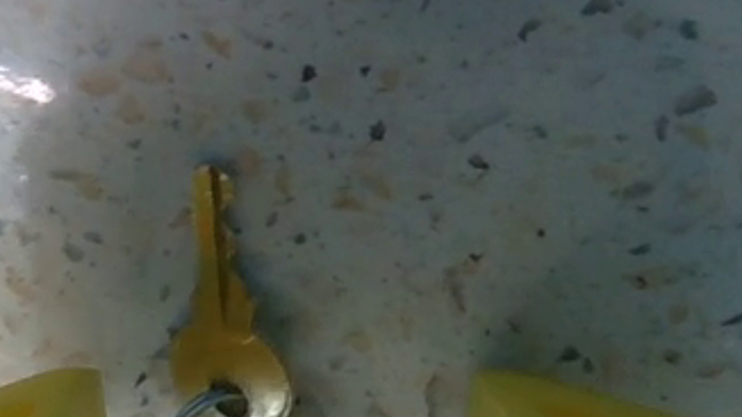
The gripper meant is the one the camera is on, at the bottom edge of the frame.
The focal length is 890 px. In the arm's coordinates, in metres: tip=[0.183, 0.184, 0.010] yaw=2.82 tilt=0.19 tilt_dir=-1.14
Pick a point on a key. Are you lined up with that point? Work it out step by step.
Key: at (215, 352)
Where the gripper would land: (285, 411)
Gap right in the image ≈ -0.008 m
Gap up in the image ≈ 0.007 m
Image right, in the arm's axes = (cos(yaw), sin(yaw)) = (cos(2.82), sin(2.82)) = (-0.949, 0.316)
Image up, in the arm's axes = (-sin(yaw), cos(yaw)) = (-0.316, -0.949)
Move = gap right * image right + gap up * image up = -0.008 * (-0.949, 0.316) + 0.007 * (-0.316, -0.949) = (0.005, -0.009) m
New position = tip + move = (0.183, 0.184) + (0.005, -0.009) = (0.188, 0.175) m
Length of the move = sqrt(0.005^2 + (-0.009)^2) = 0.010 m
Lined up (within 0.02 m)? 0.010 < 0.02, so yes
